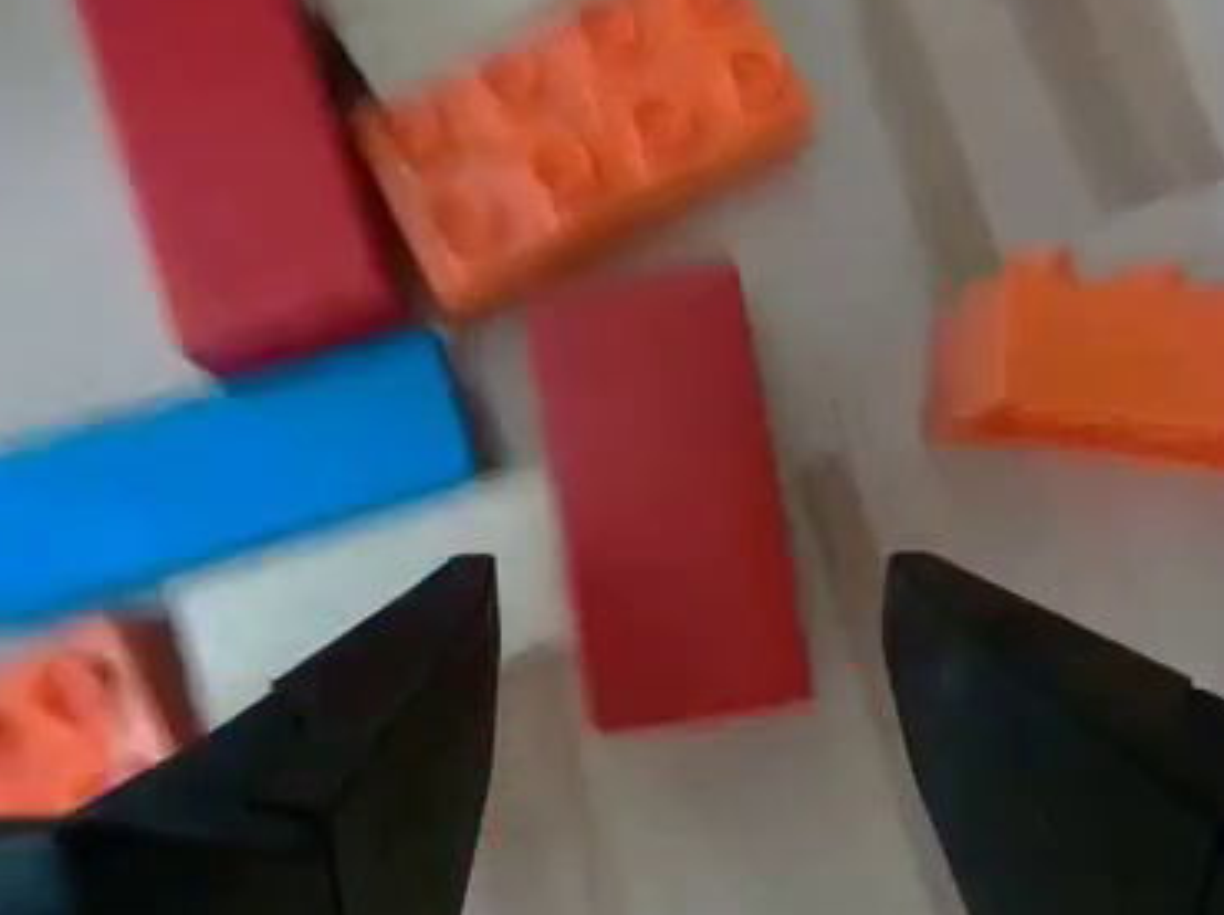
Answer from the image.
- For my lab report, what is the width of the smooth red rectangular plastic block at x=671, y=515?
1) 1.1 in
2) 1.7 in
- 1
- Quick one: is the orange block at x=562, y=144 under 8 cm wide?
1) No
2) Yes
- 2
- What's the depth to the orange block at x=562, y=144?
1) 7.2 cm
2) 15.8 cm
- 2
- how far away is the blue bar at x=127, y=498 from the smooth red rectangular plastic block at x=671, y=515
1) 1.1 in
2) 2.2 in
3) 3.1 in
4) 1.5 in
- 3
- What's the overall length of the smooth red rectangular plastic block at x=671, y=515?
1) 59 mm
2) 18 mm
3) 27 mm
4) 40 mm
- 1
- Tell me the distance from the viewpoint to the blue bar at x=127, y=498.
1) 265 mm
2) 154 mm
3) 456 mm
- 2
